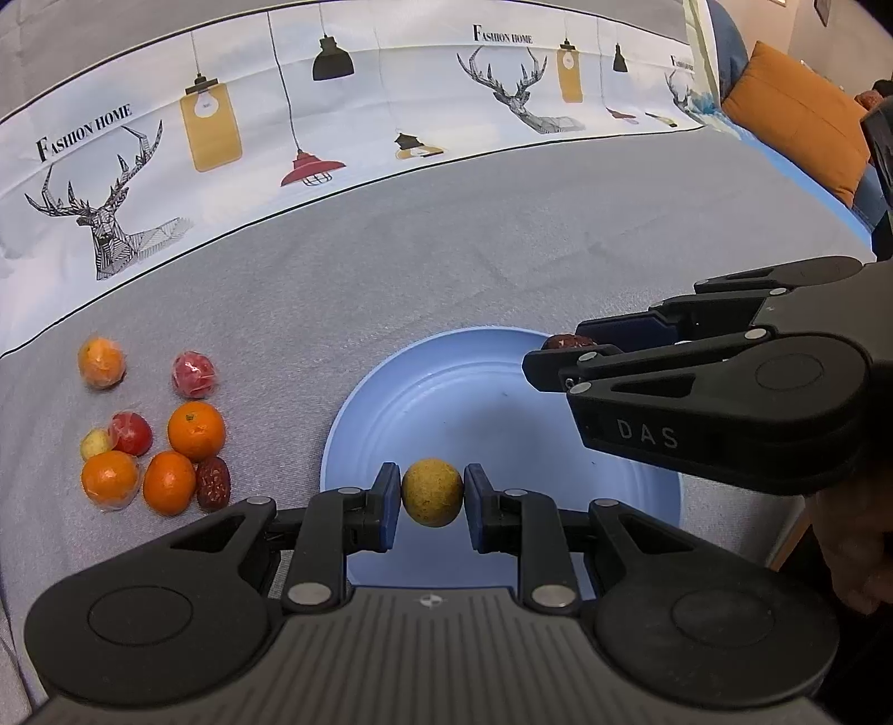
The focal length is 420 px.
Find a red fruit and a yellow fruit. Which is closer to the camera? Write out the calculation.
Red fruit: at (131, 429), depth ≈ 21.2 cm
Yellow fruit: at (432, 484), depth ≈ 13.8 cm
Comparison: 13.8 < 21.2
Closer: yellow fruit
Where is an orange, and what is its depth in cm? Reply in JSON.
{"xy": [168, 484], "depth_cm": 19.0}
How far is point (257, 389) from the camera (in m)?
0.262
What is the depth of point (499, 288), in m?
0.326
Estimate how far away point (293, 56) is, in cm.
38.2
